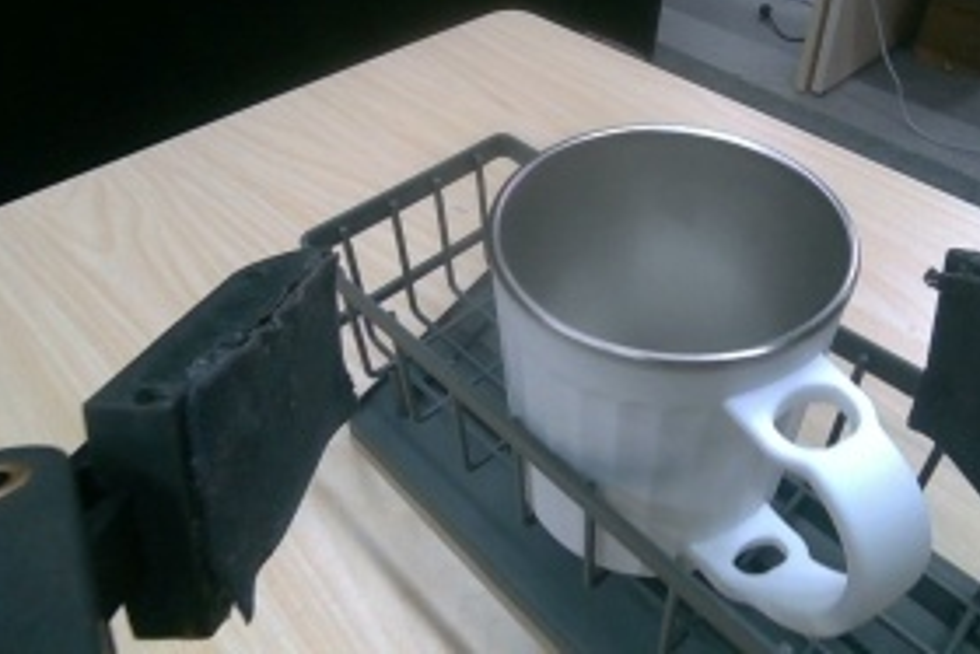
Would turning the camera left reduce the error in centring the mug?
No.

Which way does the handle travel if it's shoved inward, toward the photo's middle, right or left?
Left.

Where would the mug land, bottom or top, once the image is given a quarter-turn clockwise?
Bottom.

